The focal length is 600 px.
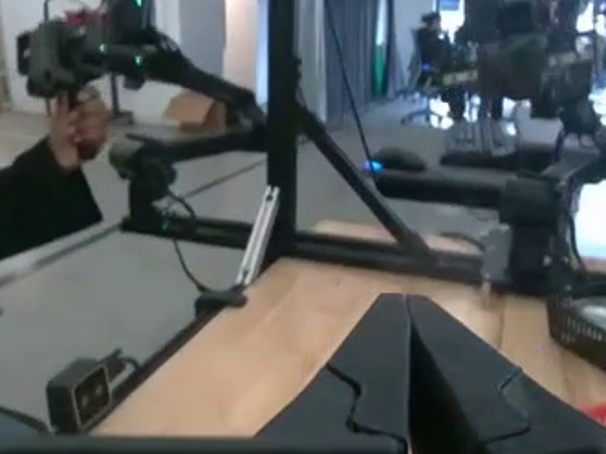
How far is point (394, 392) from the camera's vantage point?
2.71 inches

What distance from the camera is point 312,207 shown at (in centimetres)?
106.1

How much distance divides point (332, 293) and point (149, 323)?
1709 mm

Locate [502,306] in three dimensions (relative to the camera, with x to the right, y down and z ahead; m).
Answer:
(0.257, 0.102, 0.746)

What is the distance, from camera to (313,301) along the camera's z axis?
0.761 metres

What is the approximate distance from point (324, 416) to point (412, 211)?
3.605ft

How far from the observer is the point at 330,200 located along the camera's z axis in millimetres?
1054

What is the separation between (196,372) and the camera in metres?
0.609

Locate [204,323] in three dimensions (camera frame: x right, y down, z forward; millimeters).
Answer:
(-113, 112, 707)

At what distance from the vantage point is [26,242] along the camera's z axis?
2.535 ft

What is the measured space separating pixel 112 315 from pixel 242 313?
1.819 metres

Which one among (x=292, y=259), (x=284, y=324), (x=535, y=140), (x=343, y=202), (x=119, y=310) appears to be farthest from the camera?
(x=119, y=310)

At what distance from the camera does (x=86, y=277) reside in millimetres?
2728

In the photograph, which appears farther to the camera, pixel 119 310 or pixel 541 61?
pixel 119 310

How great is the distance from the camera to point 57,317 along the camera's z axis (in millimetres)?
2382

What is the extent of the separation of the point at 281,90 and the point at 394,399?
774 mm

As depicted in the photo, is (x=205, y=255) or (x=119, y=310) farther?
(x=119, y=310)

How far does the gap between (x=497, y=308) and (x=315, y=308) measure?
9.13 inches

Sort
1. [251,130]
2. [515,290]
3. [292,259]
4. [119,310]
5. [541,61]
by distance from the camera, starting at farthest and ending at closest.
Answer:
1. [119,310]
2. [251,130]
3. [292,259]
4. [515,290]
5. [541,61]

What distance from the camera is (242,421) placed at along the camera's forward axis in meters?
0.537

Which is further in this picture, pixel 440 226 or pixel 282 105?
pixel 440 226

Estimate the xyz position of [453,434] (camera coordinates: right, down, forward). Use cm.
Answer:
(1.8, 2.5, 7.0)

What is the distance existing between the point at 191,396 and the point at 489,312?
38.0cm
